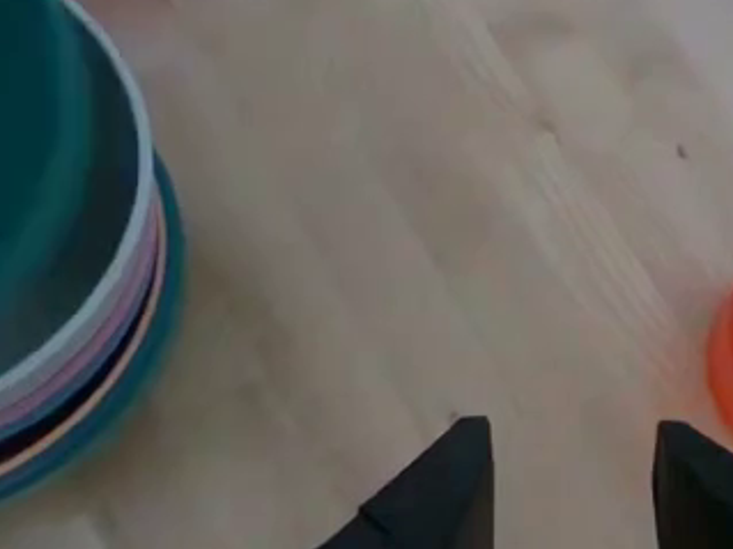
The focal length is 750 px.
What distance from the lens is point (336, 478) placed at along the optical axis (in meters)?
0.31

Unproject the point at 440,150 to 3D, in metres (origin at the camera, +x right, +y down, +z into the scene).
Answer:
(0.036, -0.059, 0.359)

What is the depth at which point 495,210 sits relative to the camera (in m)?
0.35

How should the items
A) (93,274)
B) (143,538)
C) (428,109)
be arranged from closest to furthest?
(93,274) → (143,538) → (428,109)

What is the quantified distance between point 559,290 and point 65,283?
20.7 centimetres

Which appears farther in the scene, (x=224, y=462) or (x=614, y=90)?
(x=614, y=90)

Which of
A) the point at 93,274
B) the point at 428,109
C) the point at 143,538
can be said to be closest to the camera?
the point at 93,274

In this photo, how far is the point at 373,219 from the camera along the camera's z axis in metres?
0.35

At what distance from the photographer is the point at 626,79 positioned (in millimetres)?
371

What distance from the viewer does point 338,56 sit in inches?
14.84

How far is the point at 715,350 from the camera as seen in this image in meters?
0.31

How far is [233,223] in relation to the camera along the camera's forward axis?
349 millimetres

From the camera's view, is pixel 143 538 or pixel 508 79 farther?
pixel 508 79

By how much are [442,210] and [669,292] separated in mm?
114

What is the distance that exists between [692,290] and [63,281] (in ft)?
0.86

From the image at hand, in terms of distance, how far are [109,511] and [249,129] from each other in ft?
0.58

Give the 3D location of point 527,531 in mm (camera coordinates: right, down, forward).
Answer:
(67, 108, 302)

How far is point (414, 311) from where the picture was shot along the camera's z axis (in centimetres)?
33.4

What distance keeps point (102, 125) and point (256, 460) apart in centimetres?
15.0

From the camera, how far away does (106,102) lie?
0.752 ft

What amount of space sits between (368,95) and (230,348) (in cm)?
13.7

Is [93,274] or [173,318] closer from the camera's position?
[93,274]

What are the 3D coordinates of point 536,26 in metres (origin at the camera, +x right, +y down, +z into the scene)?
(0.087, -0.127, 0.382)
